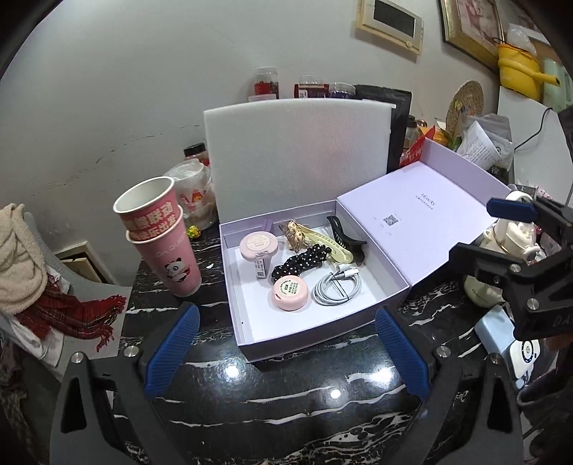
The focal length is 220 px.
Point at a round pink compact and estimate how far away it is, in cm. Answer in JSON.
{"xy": [289, 289], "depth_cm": 29.3}
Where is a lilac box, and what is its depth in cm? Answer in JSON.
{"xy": [410, 215], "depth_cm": 30.8}
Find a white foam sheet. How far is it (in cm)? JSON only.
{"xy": [289, 152], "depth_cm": 36.1}
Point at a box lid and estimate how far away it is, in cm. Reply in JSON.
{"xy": [426, 207], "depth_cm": 30.5}
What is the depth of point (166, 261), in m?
0.26
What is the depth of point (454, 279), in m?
0.30
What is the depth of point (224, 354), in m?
0.25
